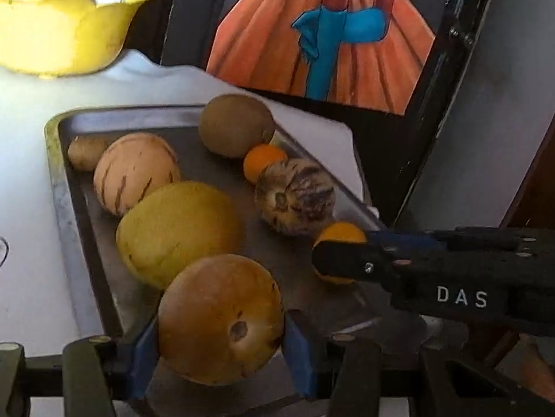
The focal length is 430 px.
Rotating the image by a half turn, which half holds the metal tray at pixel (x=107, y=297), right or left? Format: JSON
Answer:
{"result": "right"}
To tow the yellow fruit at pixel (x=187, y=221) further from the centre of the photo, which side of it should the rope be tied to, left or right? Format: JSON
Answer:
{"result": "left"}
If a flash went off at the camera, which object would its light reach last, the kiwi or the brown round fruit at pixel (x=218, y=315)? Format: JSON
Answer:
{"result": "the kiwi"}
